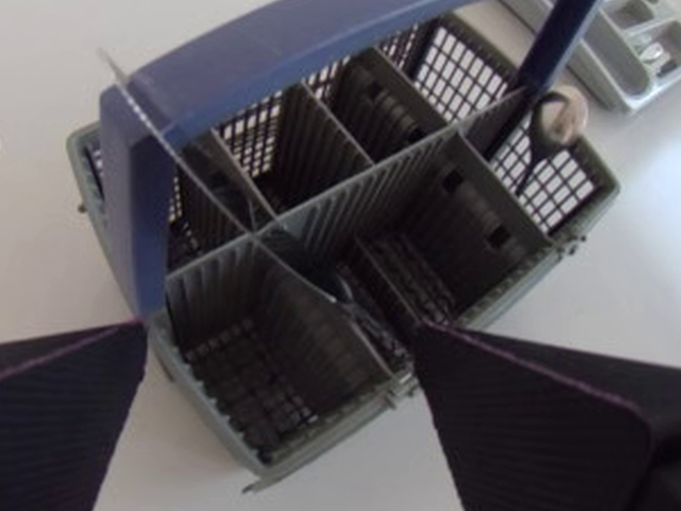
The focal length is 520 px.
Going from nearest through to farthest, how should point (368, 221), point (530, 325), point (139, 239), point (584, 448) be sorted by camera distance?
1. point (584, 448)
2. point (139, 239)
3. point (368, 221)
4. point (530, 325)

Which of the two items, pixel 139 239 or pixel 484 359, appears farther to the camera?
pixel 139 239

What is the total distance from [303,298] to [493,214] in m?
0.104

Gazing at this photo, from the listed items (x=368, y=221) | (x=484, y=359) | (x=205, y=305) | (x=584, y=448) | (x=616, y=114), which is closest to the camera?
(x=584, y=448)

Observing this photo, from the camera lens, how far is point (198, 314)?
222mm

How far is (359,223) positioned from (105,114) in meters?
0.172

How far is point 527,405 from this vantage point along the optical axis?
0.224 ft

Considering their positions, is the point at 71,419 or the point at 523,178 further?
the point at 523,178

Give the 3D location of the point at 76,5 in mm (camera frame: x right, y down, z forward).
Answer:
(-224, -212, 360)

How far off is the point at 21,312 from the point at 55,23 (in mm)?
251

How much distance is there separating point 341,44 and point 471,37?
196mm

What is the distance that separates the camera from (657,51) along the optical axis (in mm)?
530

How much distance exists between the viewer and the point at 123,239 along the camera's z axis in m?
0.120

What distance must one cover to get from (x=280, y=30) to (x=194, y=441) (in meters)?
0.223

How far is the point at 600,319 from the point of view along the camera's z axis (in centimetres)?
34.3

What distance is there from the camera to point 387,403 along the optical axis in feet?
0.551

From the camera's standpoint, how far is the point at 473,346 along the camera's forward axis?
0.277 feet

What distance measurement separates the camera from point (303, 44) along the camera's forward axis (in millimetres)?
96

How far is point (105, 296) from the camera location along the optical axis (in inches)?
10.74

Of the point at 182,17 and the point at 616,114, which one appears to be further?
the point at 616,114

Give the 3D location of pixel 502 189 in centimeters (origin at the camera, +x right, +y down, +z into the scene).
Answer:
(7.6, -2.9, 23.0)

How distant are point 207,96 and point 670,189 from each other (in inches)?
19.07

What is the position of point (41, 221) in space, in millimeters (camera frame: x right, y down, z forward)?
(-184, -18, 280)
